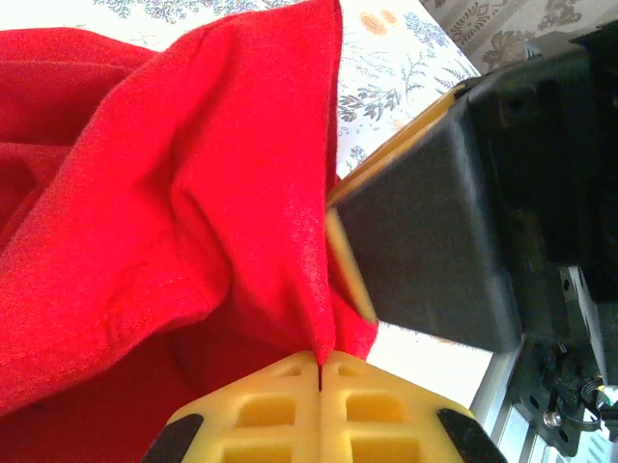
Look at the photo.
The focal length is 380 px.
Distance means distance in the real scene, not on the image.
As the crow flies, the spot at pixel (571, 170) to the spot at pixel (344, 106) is 28.4 centimeters.
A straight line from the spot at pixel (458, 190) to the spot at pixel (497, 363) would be 28.0 centimeters long.
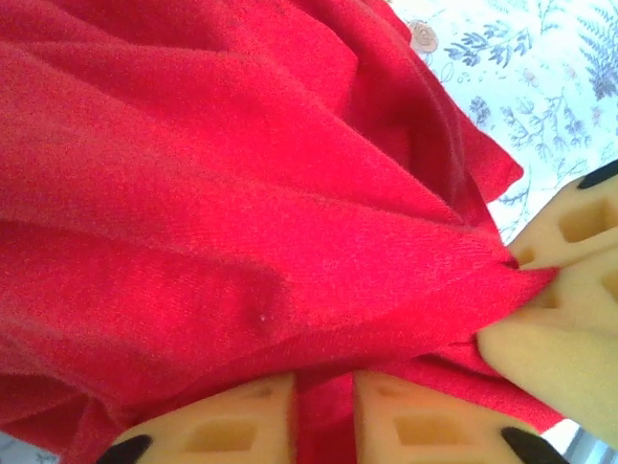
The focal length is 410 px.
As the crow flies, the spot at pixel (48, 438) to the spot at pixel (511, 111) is 32.6 centimeters.
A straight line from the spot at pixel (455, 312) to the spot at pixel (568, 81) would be 35.5 centimeters long.
